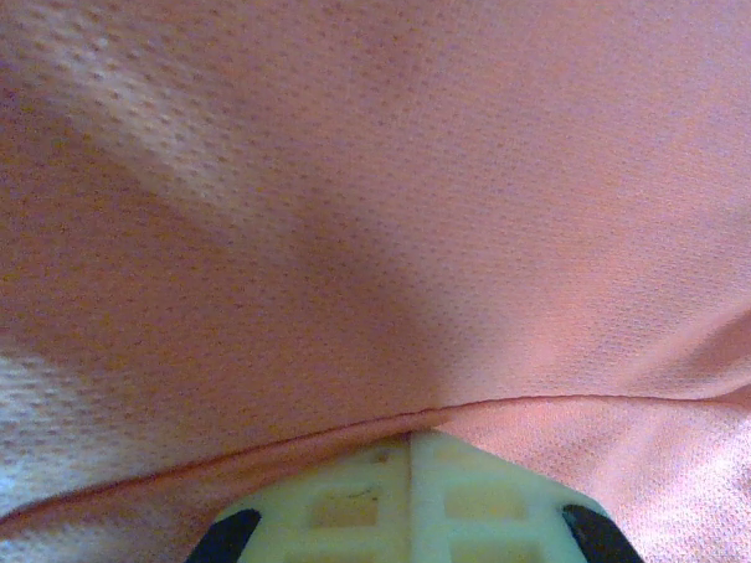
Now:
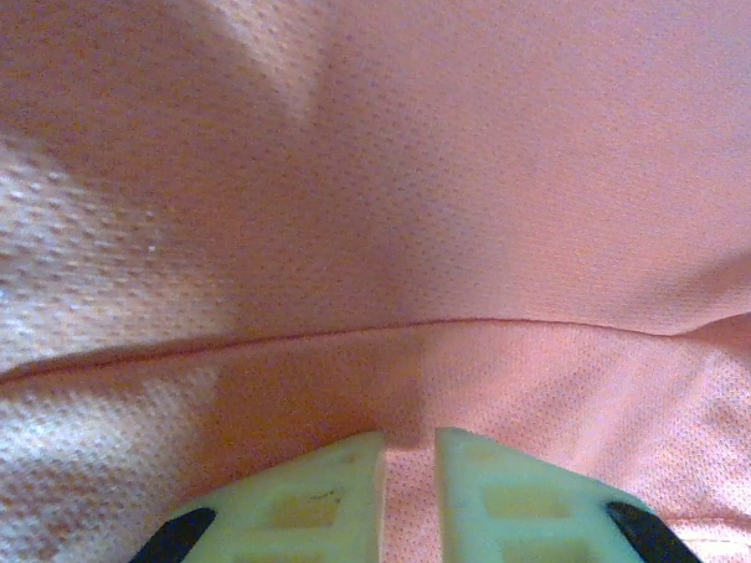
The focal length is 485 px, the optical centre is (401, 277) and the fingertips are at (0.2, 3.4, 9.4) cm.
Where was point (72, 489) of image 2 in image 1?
out of view
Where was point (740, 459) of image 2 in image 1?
out of view
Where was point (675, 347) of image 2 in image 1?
[699, 412]
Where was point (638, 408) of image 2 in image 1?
[657, 468]
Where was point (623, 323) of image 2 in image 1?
[635, 390]
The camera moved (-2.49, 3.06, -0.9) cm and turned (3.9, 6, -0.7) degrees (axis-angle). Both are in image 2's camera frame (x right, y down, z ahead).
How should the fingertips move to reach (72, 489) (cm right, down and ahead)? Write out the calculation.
In image 1: out of view, so can't triangulate
Depth by eye ≈ 7.5 cm
Right of the camera = (x − centre x) × depth ÷ focal length = (72 − 401) × 7.5 ÷ 485 = -5.1 cm
Down from the camera = (y − centre y) × depth ÷ focal length = (489 − 277) × 7.5 ÷ 485 = 3.3 cm
Offset = (right, down, depth) − fingertips = (-5.1, 3.3, 7.5) − (0.2, 3.4, 9.4) = (-5.3, -0.1, -1.9) cm
Between the fingers? no
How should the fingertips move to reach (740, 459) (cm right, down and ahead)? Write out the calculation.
In image 1: out of view, so can't triangulate
Depth by eye ≈ 17.3 cm
Right of the camera ≈ 12.3 cm
Down from the camera ≈ 6.6 cm
Offset = (right, down, depth) − fingertips = (12.3, 6.6, 17.3) − (0.2, 3.4, 9.4) = (12.1, 3.2, 7.9) cm
Between the fingers? no
